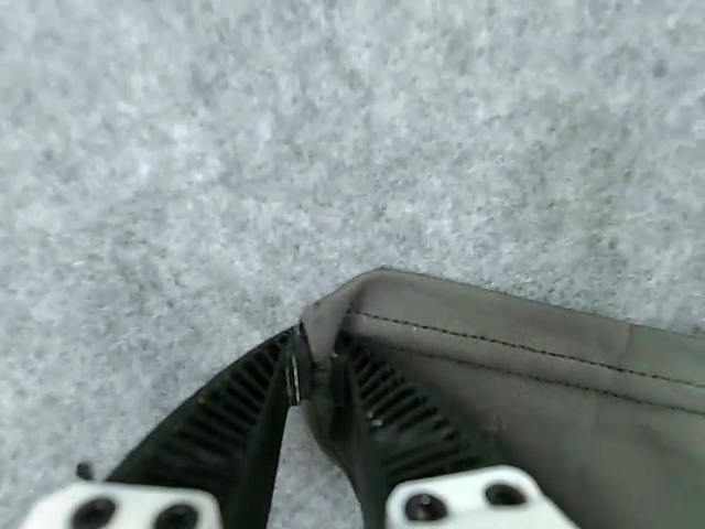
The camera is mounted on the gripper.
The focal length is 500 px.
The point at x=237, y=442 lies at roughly 8.9 cm from the camera.
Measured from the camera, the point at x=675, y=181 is 12.0 cm away.
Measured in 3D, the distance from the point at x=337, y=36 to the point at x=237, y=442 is 8.2 cm.
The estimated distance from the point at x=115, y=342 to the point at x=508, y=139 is 10.4 cm.
